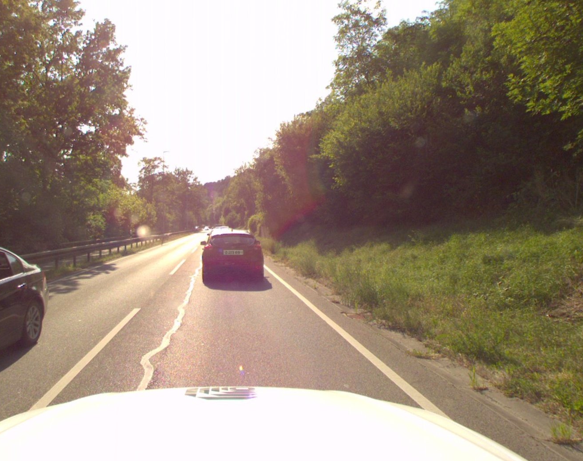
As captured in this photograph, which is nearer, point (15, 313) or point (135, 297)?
point (15, 313)

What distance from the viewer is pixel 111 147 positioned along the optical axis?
2972 centimetres

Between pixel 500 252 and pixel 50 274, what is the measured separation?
26.9 feet

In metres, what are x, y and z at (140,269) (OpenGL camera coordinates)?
(-5.69, -1.43, -15.28)

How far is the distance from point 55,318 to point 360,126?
44.0 ft

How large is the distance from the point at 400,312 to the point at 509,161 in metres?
8.33

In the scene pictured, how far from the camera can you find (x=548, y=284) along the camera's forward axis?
731 cm

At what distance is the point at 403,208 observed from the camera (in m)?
17.7

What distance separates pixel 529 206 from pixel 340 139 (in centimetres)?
886

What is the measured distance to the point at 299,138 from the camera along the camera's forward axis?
24.7 m

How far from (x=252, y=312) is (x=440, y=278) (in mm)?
4093

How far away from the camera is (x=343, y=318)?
7330mm

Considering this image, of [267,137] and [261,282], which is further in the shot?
[267,137]

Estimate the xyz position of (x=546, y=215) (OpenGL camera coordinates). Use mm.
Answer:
(5430, 319, -10645)

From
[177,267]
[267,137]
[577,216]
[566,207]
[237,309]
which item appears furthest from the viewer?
[267,137]

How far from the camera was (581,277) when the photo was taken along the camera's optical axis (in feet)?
22.2

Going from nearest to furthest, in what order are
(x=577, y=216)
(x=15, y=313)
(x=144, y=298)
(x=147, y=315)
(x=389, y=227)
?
(x=15, y=313)
(x=147, y=315)
(x=144, y=298)
(x=577, y=216)
(x=389, y=227)

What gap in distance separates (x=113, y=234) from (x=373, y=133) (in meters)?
26.2

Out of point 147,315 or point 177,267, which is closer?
point 147,315

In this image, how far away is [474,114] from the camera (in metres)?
14.8

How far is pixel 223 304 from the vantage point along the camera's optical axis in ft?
27.6

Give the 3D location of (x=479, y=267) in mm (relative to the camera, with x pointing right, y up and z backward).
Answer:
(3432, -688, -8924)

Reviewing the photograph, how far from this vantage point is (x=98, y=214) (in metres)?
32.1
